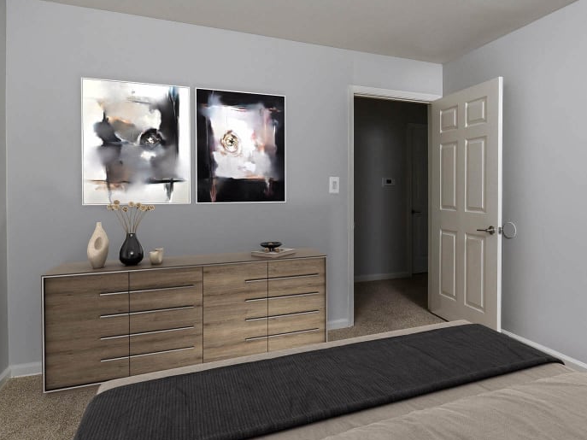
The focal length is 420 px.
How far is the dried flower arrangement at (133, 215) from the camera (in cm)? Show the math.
Endpoints: (107, 208), (154, 208)
Real span: about 34.5 cm
Span in pixels = 154 - 107 = 47 px
Depth = focal length * real span / span in pixels = 420 * 34.5 / 47 = 308.3 cm
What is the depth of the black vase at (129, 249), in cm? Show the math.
Endpoints: (131, 232), (131, 266)
Real span: about 21.8 cm
Span in pixels = 266 - 232 = 34 px
Depth = focal length * real span / span in pixels = 420 * 21.8 / 34 = 269.3 cm
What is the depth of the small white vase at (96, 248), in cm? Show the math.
Endpoints: (100, 221), (94, 269)
Real span: about 29.9 cm
Span in pixels = sqrt((100 - 94)^2 + (269 - 221)^2) = 48 px
Depth = focal length * real span / span in pixels = 420 * 29.9 / 48 = 261.6 cm
